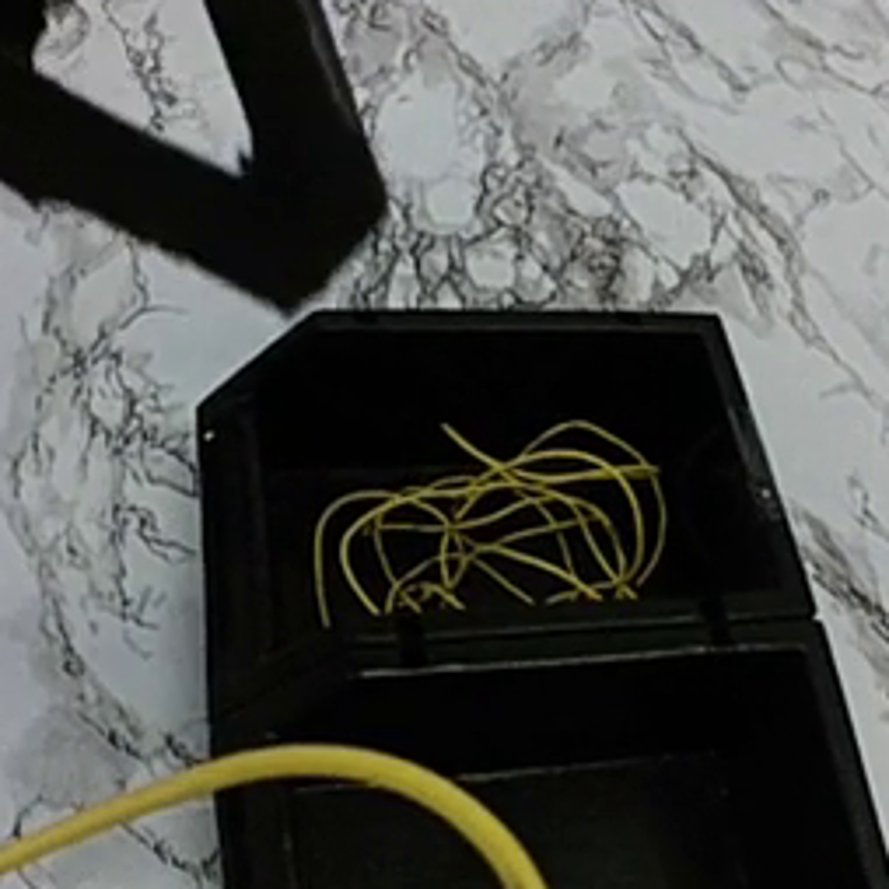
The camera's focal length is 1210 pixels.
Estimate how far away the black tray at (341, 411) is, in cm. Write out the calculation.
Physical size ≈ 18.0 cm
Edges: (206, 525), (755, 434)
Size in pixels = √((755 - 206)² + (525 - 434)²) = 556 px
Depth = focal length · physical size / size in pixels = 1210 · 18.0 / 556 = 39.2 cm
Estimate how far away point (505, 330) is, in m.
0.393
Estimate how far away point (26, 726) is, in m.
0.368
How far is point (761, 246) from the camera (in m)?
0.560
